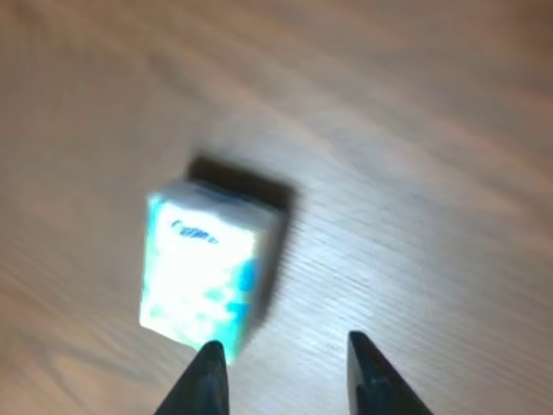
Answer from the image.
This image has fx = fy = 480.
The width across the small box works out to 55 millimeters.
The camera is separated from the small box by 206 millimeters.
